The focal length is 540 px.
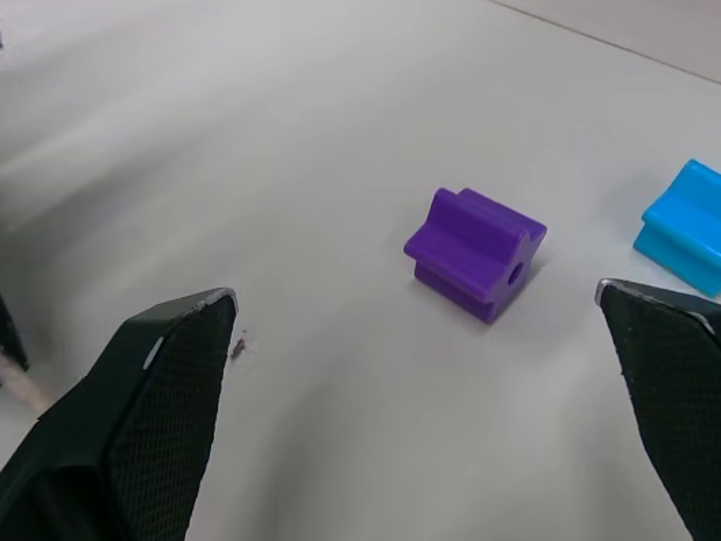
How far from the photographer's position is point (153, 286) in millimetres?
178

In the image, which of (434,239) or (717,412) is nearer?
(717,412)

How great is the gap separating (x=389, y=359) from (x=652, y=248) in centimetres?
9.7

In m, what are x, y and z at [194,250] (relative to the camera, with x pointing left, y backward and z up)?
(0.059, -0.189, 0.007)

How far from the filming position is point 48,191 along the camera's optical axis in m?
0.21

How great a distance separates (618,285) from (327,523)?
0.08 meters

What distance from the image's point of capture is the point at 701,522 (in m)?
0.07

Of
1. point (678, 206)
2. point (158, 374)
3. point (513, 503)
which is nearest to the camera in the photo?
point (158, 374)

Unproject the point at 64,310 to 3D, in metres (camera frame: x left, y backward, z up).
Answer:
(0.095, -0.172, -0.013)

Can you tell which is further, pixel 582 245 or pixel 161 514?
pixel 582 245

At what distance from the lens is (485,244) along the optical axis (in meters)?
0.15

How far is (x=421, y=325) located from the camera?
166 millimetres

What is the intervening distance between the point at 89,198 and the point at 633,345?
0.646 feet

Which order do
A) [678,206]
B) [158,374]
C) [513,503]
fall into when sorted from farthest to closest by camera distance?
[678,206] → [513,503] → [158,374]

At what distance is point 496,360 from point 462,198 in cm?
4.9

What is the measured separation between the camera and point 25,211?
0.20 metres

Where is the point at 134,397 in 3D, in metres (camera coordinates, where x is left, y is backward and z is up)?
(0.027, -0.064, -0.015)

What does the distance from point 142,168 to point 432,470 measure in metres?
0.17

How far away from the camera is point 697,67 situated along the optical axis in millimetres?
254

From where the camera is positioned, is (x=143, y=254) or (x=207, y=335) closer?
(x=207, y=335)

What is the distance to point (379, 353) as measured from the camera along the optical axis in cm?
15.9

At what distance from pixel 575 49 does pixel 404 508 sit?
9.64 inches

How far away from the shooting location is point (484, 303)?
15.9cm
